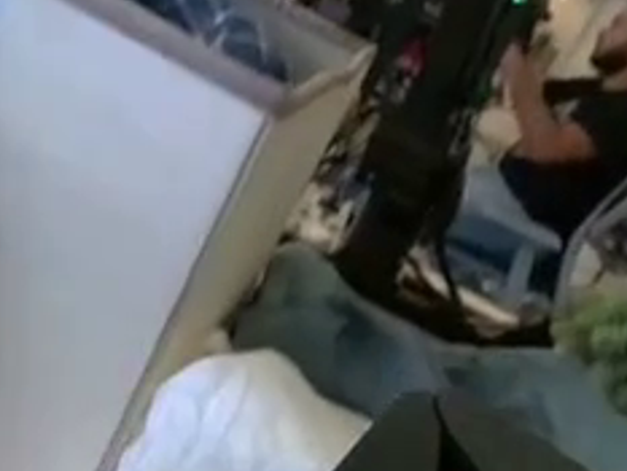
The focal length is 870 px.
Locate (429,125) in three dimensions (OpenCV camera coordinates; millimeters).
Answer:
(95, -89, 713)

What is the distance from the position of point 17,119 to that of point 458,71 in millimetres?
440

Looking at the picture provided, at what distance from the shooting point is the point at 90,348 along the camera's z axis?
0.331 meters

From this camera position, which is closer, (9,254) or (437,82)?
(9,254)

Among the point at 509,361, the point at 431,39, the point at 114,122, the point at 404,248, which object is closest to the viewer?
the point at 114,122

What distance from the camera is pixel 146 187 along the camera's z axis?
1.007 feet

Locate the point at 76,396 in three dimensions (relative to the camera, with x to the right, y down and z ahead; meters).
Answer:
(-0.091, 0.063, 0.338)

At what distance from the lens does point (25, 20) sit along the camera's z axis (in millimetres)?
296

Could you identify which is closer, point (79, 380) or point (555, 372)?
point (79, 380)

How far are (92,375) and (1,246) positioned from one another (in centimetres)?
5.9

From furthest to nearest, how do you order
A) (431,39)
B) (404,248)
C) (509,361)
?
1. (404,248)
2. (431,39)
3. (509,361)

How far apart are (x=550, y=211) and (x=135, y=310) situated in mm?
2585

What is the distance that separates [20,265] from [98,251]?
3.1 cm

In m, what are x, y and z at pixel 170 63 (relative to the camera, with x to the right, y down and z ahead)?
(-0.047, -0.056, 0.293)

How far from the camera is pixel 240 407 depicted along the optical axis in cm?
30.9

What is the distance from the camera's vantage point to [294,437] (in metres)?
0.310

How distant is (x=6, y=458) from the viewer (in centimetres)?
35.3

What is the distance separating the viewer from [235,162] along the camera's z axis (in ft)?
0.980

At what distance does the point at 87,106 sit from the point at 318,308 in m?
0.163

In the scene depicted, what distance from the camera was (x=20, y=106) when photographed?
0.306 m

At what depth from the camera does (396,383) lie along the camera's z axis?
0.391m

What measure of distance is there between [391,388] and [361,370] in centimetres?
1.6

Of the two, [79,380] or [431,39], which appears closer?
[79,380]
